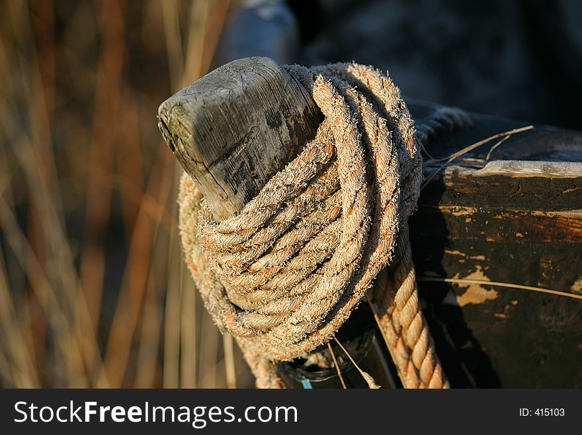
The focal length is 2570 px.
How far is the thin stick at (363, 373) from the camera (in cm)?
141.9
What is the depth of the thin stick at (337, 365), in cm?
142.4
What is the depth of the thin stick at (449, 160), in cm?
143.4
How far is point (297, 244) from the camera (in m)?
1.36
